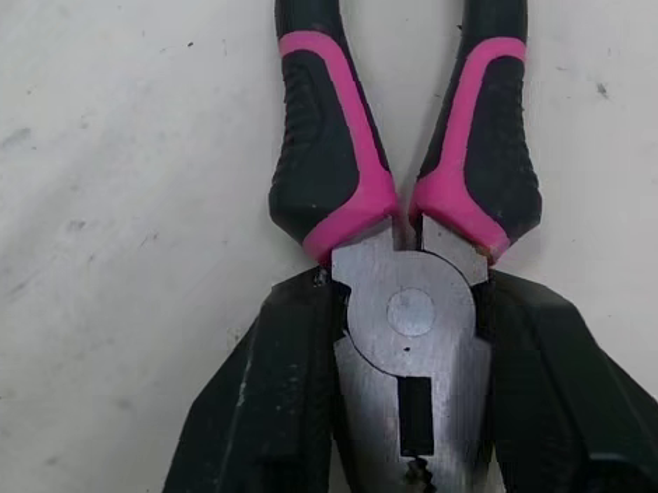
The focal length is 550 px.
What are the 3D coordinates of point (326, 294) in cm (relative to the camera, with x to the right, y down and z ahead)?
(0.0, 0.7, 8.3)

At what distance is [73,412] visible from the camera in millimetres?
99

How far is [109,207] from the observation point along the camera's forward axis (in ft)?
0.357

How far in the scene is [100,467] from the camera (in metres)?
0.096

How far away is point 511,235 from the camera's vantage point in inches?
3.62

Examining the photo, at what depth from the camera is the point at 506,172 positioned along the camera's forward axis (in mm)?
92

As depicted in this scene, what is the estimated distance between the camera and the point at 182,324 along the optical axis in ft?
0.337

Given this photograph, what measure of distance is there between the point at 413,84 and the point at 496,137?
0.028 m

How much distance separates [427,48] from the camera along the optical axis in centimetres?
11.6

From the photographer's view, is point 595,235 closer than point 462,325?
No

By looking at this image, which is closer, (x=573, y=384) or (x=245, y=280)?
(x=573, y=384)

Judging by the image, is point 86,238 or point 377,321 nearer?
point 377,321

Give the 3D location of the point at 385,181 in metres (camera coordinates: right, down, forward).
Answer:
(0.010, -0.011, 0.092)

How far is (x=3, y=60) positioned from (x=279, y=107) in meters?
0.059

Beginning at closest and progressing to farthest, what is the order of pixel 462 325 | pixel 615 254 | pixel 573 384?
pixel 573 384 < pixel 462 325 < pixel 615 254

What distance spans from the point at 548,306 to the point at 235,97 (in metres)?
0.076

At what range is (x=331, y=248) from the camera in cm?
8.9

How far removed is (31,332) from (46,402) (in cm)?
1.3

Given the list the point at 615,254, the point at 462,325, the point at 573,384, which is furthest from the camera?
the point at 615,254

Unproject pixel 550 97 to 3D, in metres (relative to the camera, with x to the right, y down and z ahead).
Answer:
(0.047, -0.032, 0.113)

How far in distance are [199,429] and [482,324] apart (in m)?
0.045

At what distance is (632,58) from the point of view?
0.116 meters

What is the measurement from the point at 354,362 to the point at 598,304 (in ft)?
0.170
